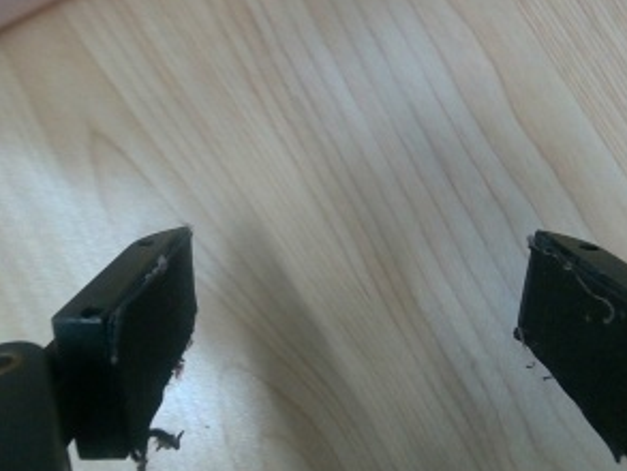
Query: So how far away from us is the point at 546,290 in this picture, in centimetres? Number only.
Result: 9.2
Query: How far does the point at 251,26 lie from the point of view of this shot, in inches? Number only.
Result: 5.4
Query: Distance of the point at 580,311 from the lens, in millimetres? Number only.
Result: 82
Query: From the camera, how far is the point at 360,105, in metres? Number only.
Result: 0.137
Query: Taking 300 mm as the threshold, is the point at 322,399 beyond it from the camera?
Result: no
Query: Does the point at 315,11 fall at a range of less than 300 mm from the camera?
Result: yes
